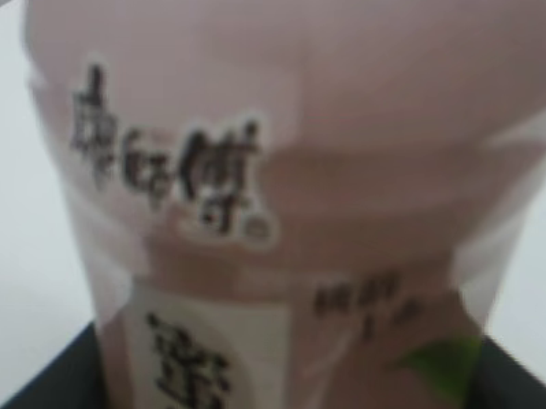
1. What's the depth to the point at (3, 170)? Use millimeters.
310
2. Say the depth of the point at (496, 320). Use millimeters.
242
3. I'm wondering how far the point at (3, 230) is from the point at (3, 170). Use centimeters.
4.0
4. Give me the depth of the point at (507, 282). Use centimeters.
25.3
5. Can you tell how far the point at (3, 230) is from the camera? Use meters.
0.283
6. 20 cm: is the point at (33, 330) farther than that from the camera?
Yes.
